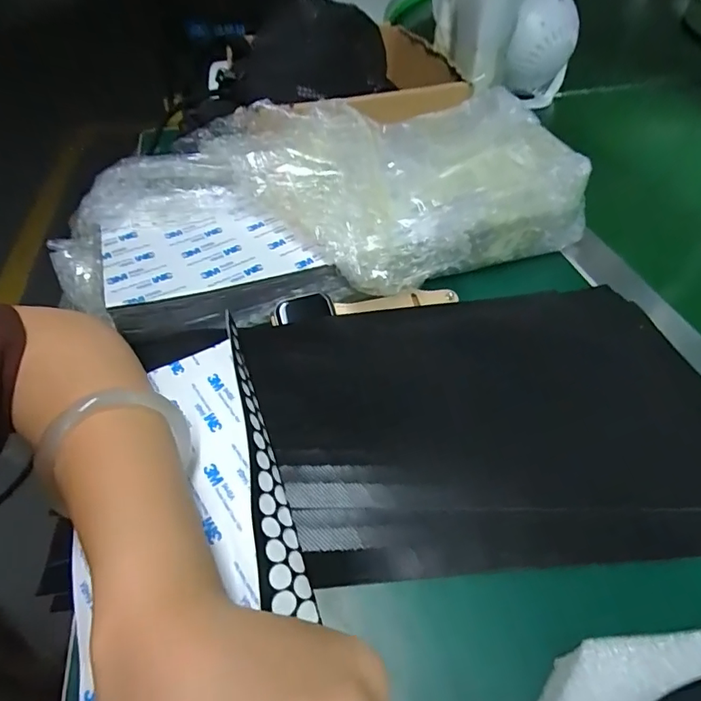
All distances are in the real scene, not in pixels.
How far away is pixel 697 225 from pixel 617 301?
62.2 centimetres

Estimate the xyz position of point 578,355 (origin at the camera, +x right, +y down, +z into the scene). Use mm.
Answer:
(167, 4, 354)

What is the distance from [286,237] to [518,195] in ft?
0.534

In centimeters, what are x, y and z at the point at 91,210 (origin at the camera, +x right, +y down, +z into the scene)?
(-18.2, -9.9, 34.0)

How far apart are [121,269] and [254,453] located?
167 mm

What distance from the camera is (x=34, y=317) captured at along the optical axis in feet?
0.841

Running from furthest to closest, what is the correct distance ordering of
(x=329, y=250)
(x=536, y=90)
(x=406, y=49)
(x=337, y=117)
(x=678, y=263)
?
(x=678, y=263)
(x=536, y=90)
(x=406, y=49)
(x=337, y=117)
(x=329, y=250)

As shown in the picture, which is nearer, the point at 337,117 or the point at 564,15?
the point at 337,117

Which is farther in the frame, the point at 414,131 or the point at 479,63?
the point at 479,63

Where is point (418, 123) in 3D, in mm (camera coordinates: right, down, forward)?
(56, -188, 403)

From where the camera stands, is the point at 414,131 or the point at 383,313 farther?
the point at 414,131

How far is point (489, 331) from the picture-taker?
13.76 inches

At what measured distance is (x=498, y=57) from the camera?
0.494 m

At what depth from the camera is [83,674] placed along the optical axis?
0.198 m

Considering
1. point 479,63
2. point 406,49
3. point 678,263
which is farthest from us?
point 678,263

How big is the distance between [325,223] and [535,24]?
40.3cm

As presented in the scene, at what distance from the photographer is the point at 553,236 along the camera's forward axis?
369 millimetres

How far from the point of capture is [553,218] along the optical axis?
0.351 m

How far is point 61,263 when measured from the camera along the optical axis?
34.2 cm

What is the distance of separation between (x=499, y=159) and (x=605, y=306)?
134 millimetres

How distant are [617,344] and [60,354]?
1.168 ft

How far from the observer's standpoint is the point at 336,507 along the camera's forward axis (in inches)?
9.27

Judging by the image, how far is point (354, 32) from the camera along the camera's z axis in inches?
15.95
